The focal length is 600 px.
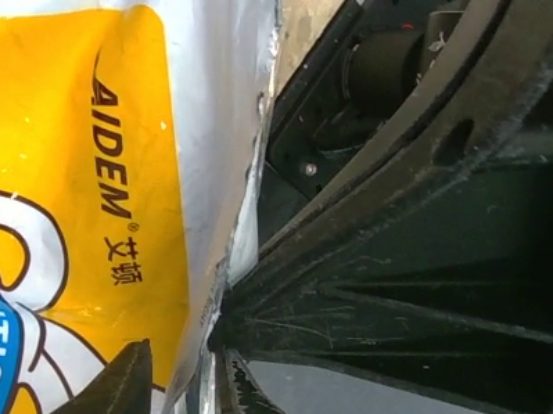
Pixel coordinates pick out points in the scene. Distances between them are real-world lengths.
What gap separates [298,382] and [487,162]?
0.418 m

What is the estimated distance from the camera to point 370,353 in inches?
5.64

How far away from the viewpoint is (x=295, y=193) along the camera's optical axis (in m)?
0.447

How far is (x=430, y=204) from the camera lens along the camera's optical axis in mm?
117

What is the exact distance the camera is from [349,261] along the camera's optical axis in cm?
13.0

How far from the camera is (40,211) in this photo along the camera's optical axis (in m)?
0.147

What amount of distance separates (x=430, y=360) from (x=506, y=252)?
0.032 metres

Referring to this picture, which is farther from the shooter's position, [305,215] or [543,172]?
[305,215]

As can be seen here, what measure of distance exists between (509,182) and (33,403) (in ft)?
0.465

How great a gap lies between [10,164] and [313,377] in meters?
0.411

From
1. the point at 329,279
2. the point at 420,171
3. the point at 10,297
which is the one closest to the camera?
the point at 420,171

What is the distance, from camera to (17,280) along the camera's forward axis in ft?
0.513

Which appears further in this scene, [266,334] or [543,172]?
[266,334]

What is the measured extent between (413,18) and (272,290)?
1.254 ft

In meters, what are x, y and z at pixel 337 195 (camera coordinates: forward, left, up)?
(0.138, -0.013, 0.002)

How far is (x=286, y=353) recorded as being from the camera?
0.489 feet

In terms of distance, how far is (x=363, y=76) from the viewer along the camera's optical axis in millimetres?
427

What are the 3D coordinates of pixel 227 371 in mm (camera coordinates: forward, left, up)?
(118, 10, -33)

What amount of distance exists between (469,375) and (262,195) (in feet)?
1.004

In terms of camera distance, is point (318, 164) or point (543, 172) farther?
point (318, 164)

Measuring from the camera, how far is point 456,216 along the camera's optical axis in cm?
12.1

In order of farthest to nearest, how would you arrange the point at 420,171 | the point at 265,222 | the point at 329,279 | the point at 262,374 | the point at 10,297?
the point at 262,374 > the point at 265,222 > the point at 10,297 > the point at 329,279 > the point at 420,171

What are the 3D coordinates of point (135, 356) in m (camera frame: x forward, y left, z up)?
(0.130, 0.032, -0.034)
